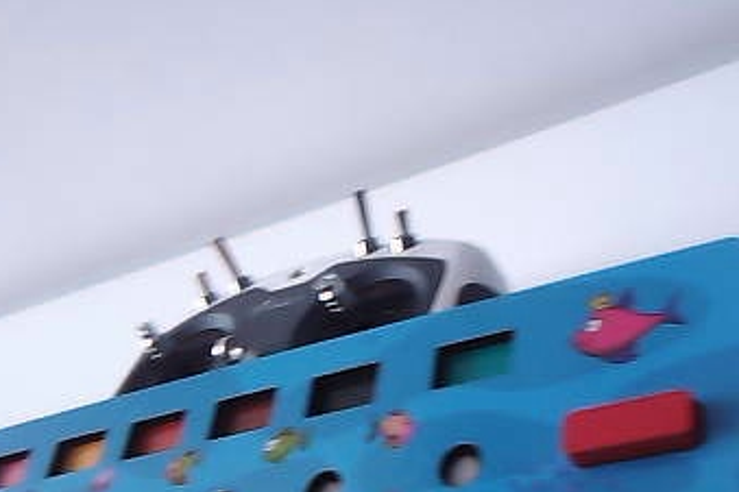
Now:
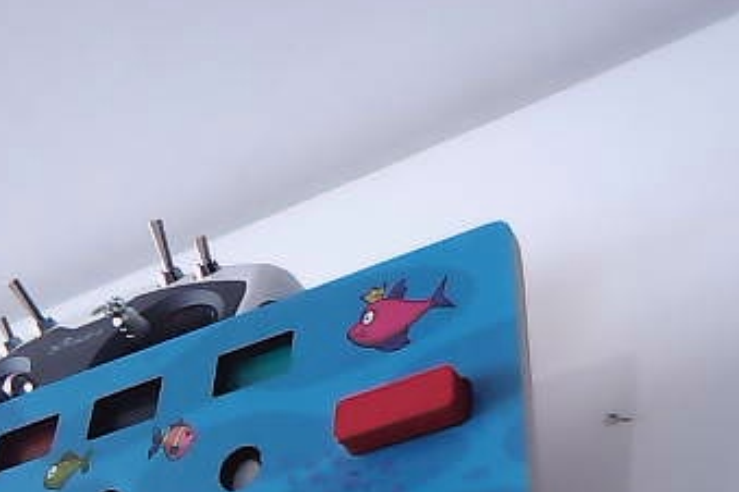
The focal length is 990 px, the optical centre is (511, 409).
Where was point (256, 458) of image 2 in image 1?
[474, 456]
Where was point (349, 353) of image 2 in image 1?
[573, 360]
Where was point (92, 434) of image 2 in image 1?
[309, 412]
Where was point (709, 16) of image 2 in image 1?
out of view
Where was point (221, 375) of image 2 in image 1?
[438, 368]
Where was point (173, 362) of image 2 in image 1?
[389, 349]
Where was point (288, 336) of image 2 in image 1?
[508, 335]
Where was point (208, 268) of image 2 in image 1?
[407, 242]
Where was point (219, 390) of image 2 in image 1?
[436, 383]
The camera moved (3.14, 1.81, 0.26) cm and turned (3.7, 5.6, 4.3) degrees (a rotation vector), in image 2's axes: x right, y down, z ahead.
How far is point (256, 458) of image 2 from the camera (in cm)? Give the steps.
Same point in image 1: (474, 456)
Lens distortion: small
With the camera's turn undone = (474, 456) rotated by (-3.7, -5.6, -4.3) degrees = (382, 527)
Disparity in x = 382 - 256 = 126 px
Pixels from centre = 382 - 511 = -129 px
Depth = (focal length * move right - pixels from centre * move ahead) / disparity = (990 * 3.14 - (-129) * 0.26) / 126 = (3108.6 - (-33.54)) / 126 = 3142.14 / 126 = 24.9 cm
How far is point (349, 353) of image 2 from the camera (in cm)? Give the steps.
Same point in image 1: (573, 360)
Lens distortion: small
With the camera's turn undone = (573, 360) rotated by (-3.7, -5.6, -4.3) degrees = (475, 423)
Disparity in x = 475 - 349 = 126 px
Pixels from centre = 475 - 511 = -36 px
Depth = (focal length * move right - pixels from centre * move ahead) / disparity = (990 * 3.14 - (-36) * 0.26) / 126 = (3108.6 - (-9.36)) / 126 = 3117.96 / 126 = 24.7 cm
